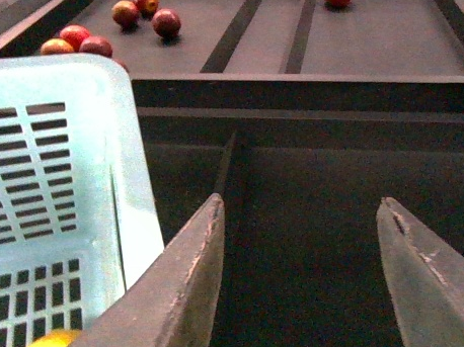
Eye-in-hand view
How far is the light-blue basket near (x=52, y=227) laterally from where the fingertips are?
208 mm to the left
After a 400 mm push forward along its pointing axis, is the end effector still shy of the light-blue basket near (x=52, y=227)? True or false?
false
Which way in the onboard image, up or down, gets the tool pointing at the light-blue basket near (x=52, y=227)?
down
